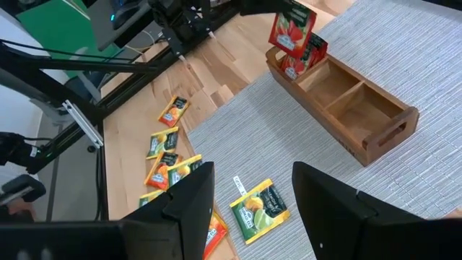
Would a move to the left bring the gripper in line with the red mango packet at pixel (294, 22)? True or false? Answer: False
Given the gripper's current pointing direction, how far ahead of the fingertips is the red mango packet at pixel (294, 22) in centimeters? Leave out the unit. Answer: 27.1
How far should the fingers shift up or down, in the wrist frame, to be in line with the red mango packet at pixel (294, 22) in centimeters? Answer: up by 8.3
